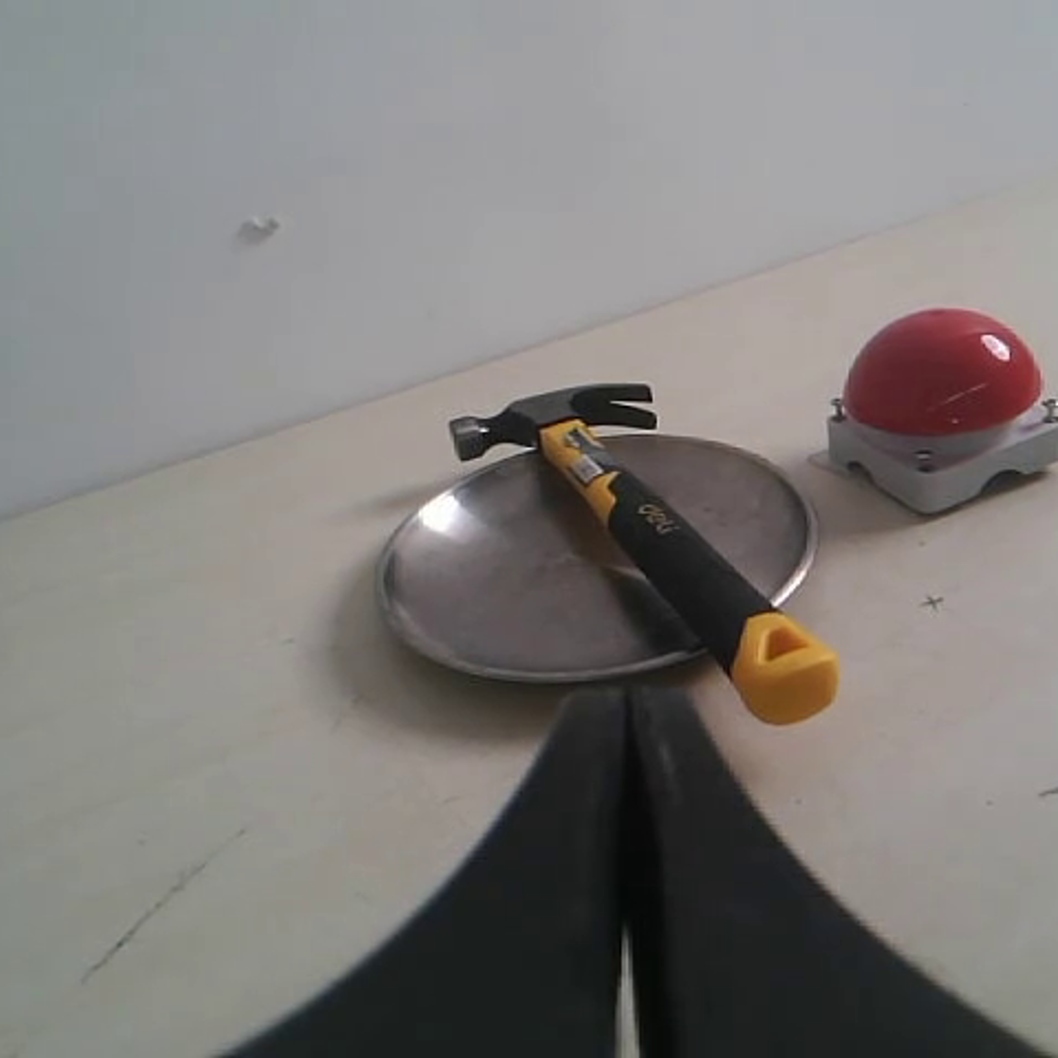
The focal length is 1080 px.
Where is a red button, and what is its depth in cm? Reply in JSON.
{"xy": [940, 373], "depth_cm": 50.7}
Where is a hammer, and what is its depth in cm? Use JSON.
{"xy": [783, 671], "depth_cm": 35.7}
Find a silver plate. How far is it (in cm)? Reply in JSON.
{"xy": [503, 583], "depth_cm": 50.7}
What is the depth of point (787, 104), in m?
0.79
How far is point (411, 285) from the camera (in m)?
0.71
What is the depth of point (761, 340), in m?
0.72
